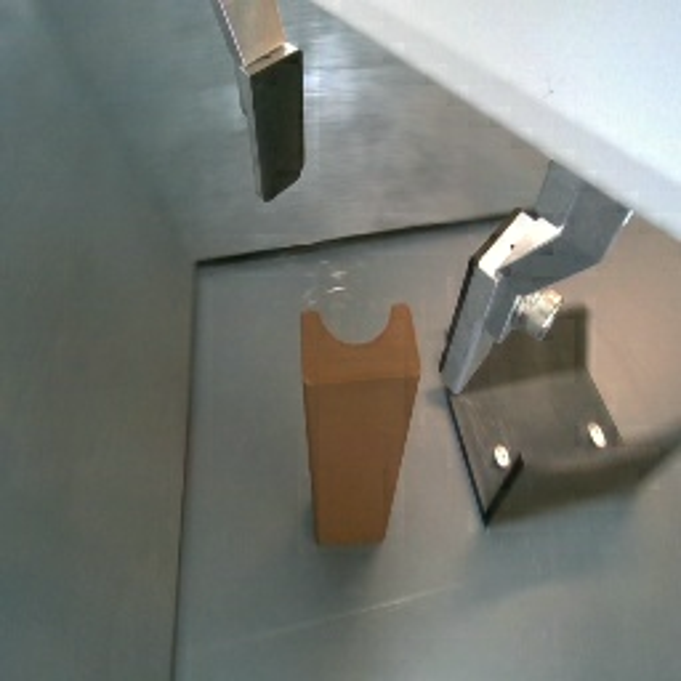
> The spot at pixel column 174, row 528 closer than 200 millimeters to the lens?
no
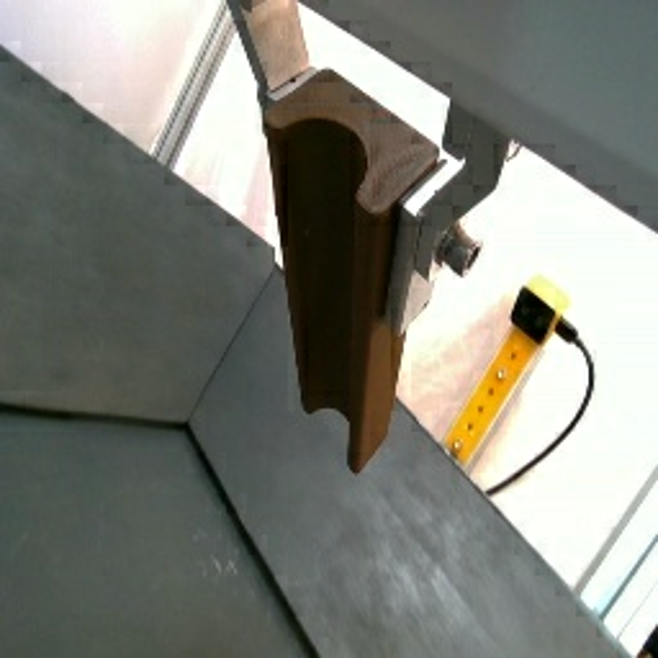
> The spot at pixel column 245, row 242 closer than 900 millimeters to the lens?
yes
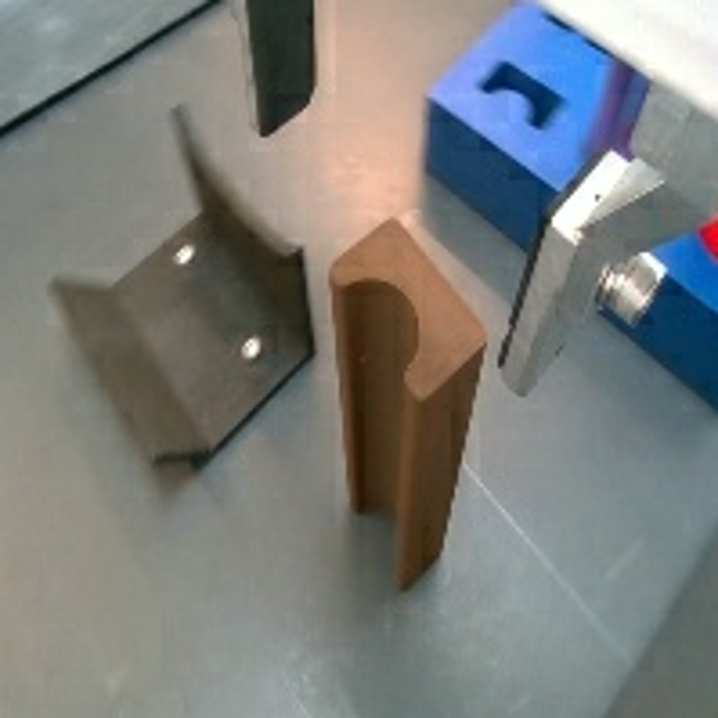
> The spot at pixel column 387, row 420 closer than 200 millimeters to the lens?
no
